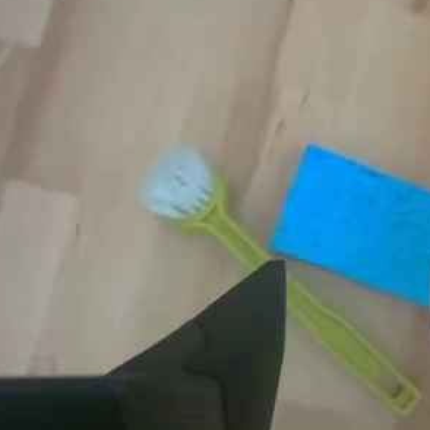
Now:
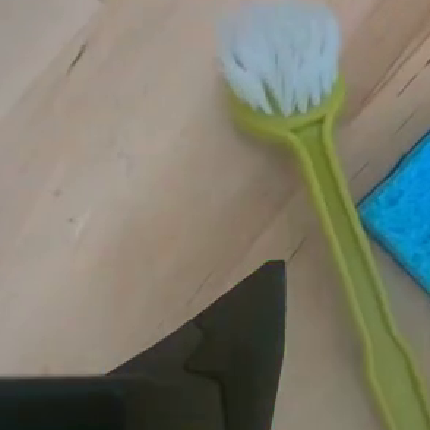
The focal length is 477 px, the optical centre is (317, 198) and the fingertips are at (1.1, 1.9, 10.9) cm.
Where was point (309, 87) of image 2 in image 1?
[196, 194]
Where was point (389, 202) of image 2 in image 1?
[282, 231]
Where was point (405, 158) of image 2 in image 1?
[283, 201]
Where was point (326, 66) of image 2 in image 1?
[200, 178]
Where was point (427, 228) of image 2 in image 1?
[313, 236]
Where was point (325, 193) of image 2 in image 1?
[238, 246]
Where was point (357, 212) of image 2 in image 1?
[268, 246]
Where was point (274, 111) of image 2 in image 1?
[185, 215]
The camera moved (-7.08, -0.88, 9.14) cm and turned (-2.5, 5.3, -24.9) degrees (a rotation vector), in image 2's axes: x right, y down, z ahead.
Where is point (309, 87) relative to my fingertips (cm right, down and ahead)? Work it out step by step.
Match in image 1: (196, 194)
Lens distortion: small
With the camera's turn undone = (196, 194) rotated by (2.5, -5.3, 24.9) degrees = (167, 112)
Shift in x = 167 - 309 = -142 px
Pixels from centre = 167 - 317 = -150 px
Depth = (focal length × move right - pixels from centre × move ahead) / shift = (477 × (-7.08) - (-150) × 9.14) / (-142) = (-3377.16 - (-1371)) / (-142) = -2006.16 / (-142) = 14.1 cm
Right of the camera = (x - centre x) × depth / focal length = (309 - 317) × 14.1 / 477 = -0.2 cm
Down from the camera = (y - centre y) × depth / focal length = (87 - 198) × 14.1 / 477 = -3.3 cm
Offset = (right, down, depth) - fingertips = (-0.2, -3.3, 14.1) - (1.1, 1.9, 10.9) = (-1.3, -5.2, 3.2) cm
Would closing now pinch that exact spot? no
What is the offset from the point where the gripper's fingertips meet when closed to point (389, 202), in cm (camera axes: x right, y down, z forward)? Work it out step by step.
Match in image 1: (282, 231)
Lens distortion: small
With the camera's turn undone = (282, 231) rotated by (2.5, -5.3, 24.9) degrees = (232, 184)
Shift in x = 232 - 389 = -157 px
Pixels from centre = 232 - 317 = -85 px
Depth = (focal length × move right - pixels from centre × move ahead) / shift = (477 × (-7.08) - (-85) × 9.14) / (-157) = (-3377.16 - (-776.9)) / (-157) = -2600.26 / (-157) = 16.6 cm
Right of the camera = (x - centre x) × depth / focal length = (389 - 317) × 16.6 / 477 = 2.5 cm
Down from the camera = (y - centre y) × depth / focal length = (202 - 198) × 16.6 / 477 = 0.1 cm
Offset = (right, down, depth) - fingertips = (2.5, 0.1, 16.6) - (1.1, 1.9, 10.9) = (1.4, -1.8, 5.7) cm
Would closing now pinch that exact spot? no
